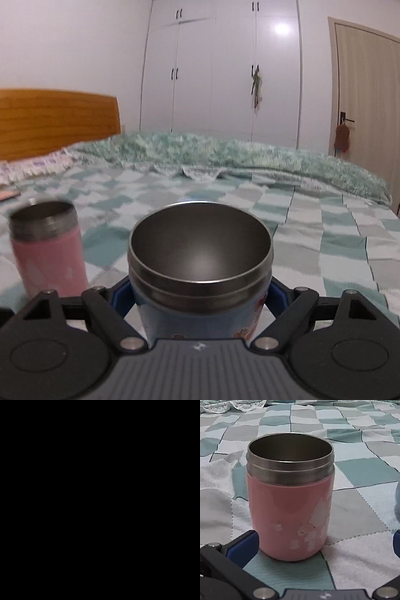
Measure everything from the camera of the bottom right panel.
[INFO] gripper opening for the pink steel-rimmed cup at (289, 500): 2.9 in
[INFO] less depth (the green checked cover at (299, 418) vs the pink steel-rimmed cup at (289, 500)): the pink steel-rimmed cup
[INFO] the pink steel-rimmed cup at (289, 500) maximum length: 5.1 in
